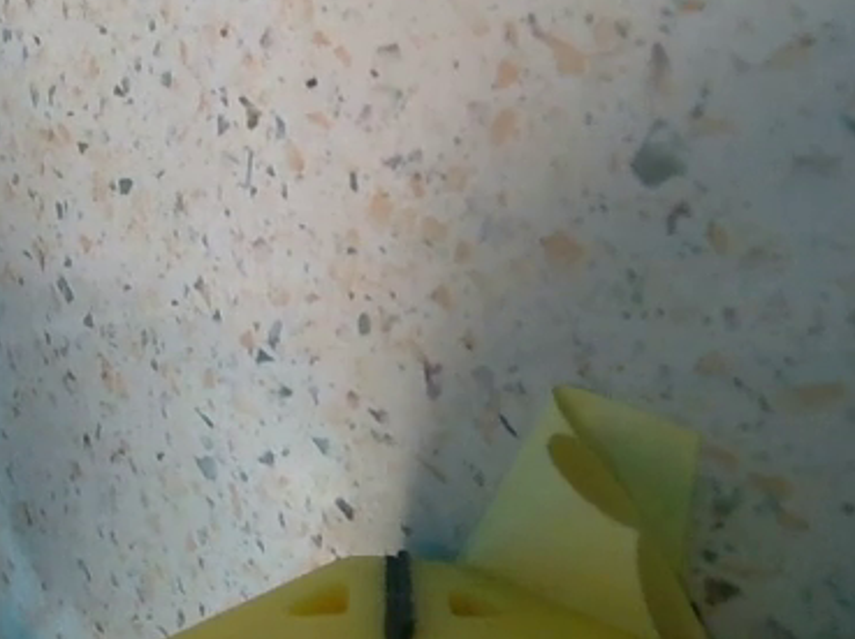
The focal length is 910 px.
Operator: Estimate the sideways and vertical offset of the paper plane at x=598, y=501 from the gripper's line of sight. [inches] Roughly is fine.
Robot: Right 1 inch / up 1 inch.
